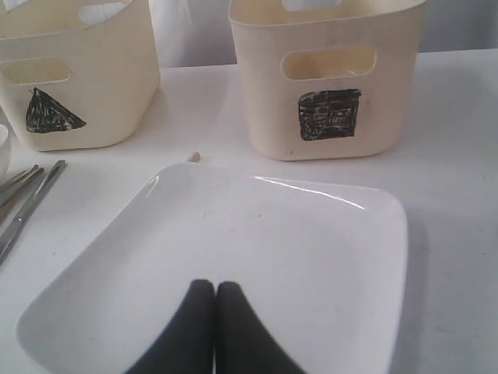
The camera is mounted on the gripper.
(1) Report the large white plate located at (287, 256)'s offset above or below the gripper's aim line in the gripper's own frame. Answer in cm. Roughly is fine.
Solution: The gripper should go 9 cm down.
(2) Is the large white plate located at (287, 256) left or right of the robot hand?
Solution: Pretty sure it's right.
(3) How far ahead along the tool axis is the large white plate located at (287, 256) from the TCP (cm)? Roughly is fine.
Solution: The large white plate located at (287, 256): 20 cm.
